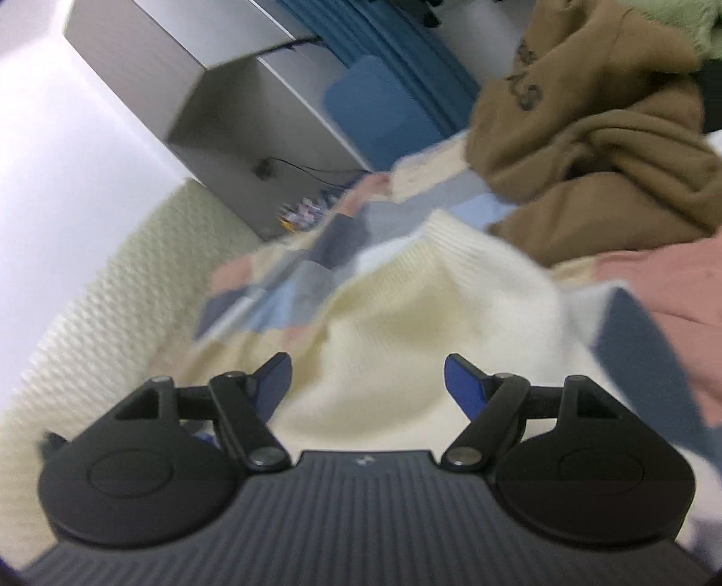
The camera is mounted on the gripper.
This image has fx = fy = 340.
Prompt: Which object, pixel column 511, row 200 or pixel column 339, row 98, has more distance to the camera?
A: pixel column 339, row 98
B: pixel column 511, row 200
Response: A

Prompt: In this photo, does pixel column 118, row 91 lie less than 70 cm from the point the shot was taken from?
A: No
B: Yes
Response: A

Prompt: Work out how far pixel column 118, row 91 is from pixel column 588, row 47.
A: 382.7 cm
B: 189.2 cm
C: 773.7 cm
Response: B

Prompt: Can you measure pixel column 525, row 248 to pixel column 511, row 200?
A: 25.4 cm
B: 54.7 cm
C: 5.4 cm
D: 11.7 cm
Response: D

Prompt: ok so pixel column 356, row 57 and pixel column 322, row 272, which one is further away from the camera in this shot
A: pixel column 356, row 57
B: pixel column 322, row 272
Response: A

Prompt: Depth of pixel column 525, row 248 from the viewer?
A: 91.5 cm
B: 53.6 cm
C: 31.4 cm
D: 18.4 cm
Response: C

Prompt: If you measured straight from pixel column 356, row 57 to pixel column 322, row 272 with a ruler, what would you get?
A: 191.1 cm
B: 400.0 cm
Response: A

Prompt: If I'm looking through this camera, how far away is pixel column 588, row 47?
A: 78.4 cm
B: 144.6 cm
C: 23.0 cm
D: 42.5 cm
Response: C

